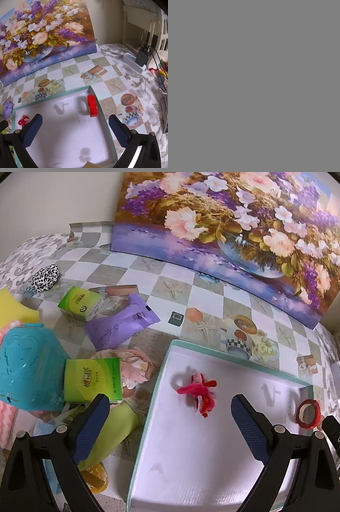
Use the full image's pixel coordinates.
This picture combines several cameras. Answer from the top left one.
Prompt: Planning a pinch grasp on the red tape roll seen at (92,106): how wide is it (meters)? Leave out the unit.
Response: 0.019

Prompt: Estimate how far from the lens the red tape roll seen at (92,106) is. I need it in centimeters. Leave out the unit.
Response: 16.6

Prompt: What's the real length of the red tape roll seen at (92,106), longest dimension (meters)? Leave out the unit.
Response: 0.051

